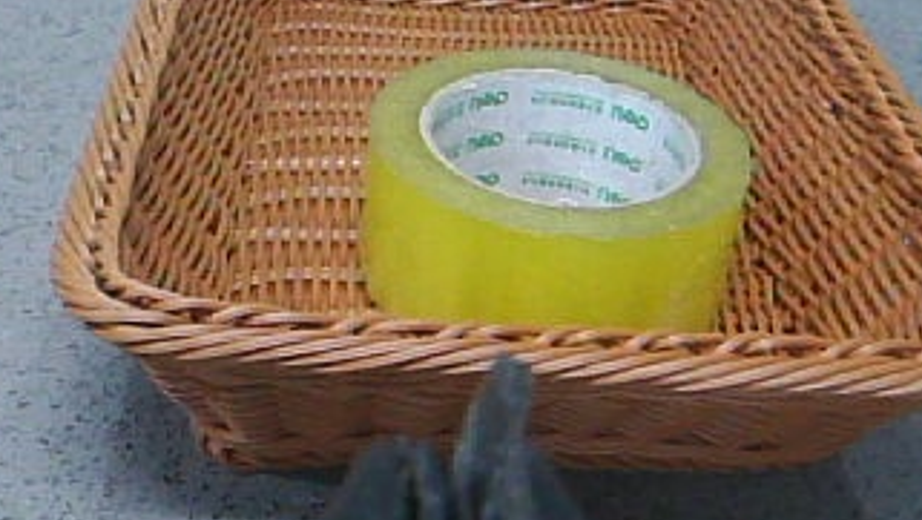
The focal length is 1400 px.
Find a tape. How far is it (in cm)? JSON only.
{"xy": [498, 145], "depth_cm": 44.3}
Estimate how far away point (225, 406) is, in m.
0.34
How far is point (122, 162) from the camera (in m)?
0.37
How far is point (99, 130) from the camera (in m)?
0.38
